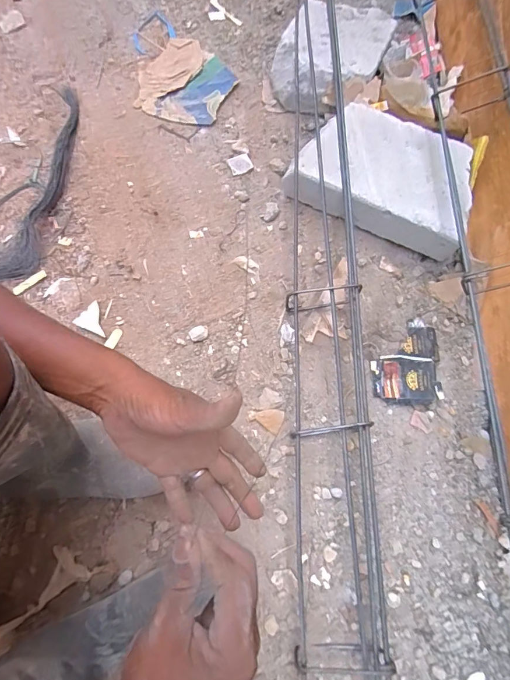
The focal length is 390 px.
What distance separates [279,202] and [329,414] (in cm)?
39.5

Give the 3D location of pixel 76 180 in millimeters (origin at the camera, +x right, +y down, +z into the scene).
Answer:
(-329, -294, 709)

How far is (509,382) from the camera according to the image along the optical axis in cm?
60.0

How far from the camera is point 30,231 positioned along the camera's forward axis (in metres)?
0.66

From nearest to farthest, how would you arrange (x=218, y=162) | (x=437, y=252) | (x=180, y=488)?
(x=180, y=488) → (x=437, y=252) → (x=218, y=162)

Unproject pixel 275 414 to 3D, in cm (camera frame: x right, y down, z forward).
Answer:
(3.3, 11.7, 60.1)

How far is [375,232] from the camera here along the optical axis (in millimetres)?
691

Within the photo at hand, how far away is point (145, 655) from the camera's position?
22.4cm

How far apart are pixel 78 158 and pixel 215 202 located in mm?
270

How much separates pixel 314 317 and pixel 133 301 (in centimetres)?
30.9

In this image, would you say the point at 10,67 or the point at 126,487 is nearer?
the point at 126,487

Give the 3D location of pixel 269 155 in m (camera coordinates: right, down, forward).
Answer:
(0.028, -0.358, 0.749)

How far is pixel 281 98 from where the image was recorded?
2.470 ft

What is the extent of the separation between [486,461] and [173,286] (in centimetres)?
58.0

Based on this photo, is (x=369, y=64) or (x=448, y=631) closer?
(x=448, y=631)

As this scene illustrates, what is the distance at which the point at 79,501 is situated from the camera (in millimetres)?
539

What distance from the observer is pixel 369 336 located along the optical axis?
65.1 centimetres

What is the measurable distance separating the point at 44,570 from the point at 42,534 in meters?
0.04

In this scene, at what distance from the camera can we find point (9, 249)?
2.123ft

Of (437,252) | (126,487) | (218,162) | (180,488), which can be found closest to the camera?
(180,488)

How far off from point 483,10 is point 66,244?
84.9cm

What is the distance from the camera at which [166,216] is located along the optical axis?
70.4 centimetres

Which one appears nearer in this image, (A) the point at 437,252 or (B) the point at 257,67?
(A) the point at 437,252
